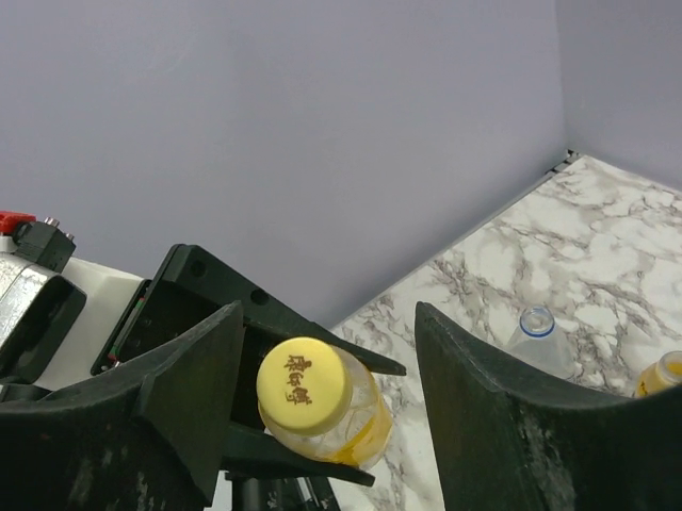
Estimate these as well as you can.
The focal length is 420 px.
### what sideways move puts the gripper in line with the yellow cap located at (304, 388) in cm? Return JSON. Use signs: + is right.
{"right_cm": -0.7}

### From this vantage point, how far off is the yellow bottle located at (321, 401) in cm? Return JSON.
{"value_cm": 12.6}

